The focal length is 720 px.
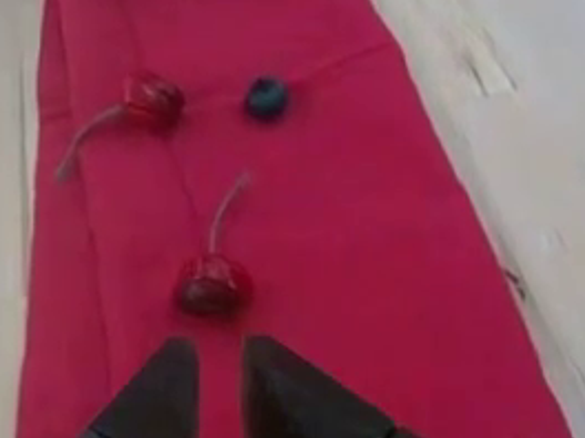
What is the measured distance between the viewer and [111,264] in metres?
0.220

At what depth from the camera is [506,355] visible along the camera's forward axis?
8.20 inches

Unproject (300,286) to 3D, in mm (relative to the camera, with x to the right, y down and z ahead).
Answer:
(1, 20, 218)

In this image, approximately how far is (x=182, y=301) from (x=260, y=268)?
0.027m

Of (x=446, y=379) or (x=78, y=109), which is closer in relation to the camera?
(x=446, y=379)

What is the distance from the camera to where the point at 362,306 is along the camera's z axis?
0.699 ft

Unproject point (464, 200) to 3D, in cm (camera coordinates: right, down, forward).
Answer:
(5.2, -0.6, 23.9)

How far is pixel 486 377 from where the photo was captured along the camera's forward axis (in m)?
0.201

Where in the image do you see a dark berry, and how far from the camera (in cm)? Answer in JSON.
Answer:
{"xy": [264, 98], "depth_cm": 25.2}

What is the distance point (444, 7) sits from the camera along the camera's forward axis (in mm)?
290

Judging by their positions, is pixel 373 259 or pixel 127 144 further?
pixel 127 144

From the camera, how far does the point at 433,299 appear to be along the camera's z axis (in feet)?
0.701

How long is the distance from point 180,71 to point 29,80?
0.062 metres

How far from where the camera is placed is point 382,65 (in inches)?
10.45

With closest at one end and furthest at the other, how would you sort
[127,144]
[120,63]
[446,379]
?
[446,379]
[127,144]
[120,63]

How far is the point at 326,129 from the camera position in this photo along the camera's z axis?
0.251 metres

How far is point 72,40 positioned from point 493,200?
16.3 centimetres

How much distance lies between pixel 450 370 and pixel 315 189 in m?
0.071
